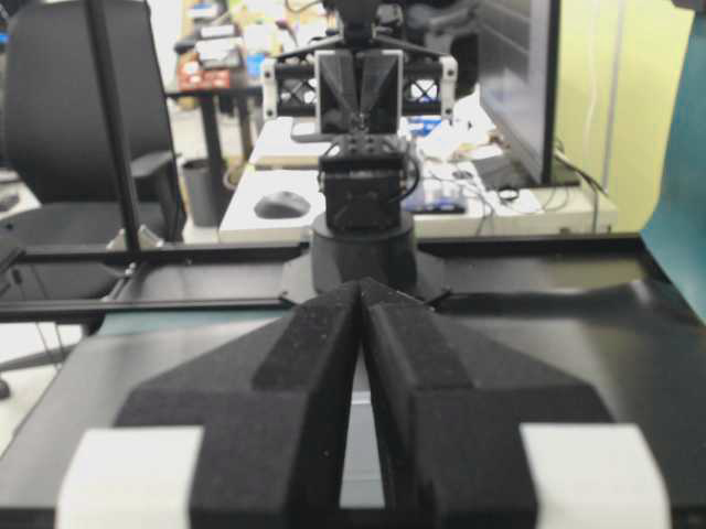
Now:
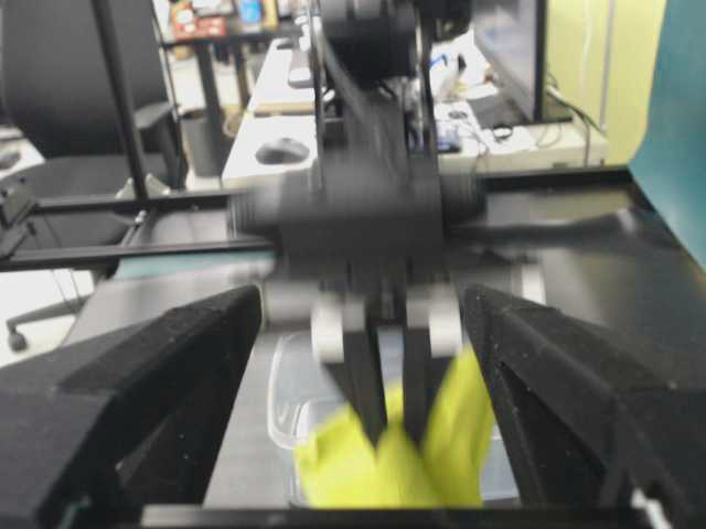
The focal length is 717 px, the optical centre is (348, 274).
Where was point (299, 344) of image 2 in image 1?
hidden
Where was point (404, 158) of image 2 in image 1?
moved
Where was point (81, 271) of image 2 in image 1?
[64, 325]
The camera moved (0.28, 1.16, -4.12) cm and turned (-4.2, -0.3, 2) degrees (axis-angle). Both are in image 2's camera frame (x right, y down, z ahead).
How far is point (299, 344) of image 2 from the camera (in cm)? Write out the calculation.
Match in image 1: hidden, so can't triangulate
Depth ≈ 59.7 cm
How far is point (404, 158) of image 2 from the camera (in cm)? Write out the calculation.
Match in image 1: it moved, so can't triangulate
Depth ≈ 27.8 cm
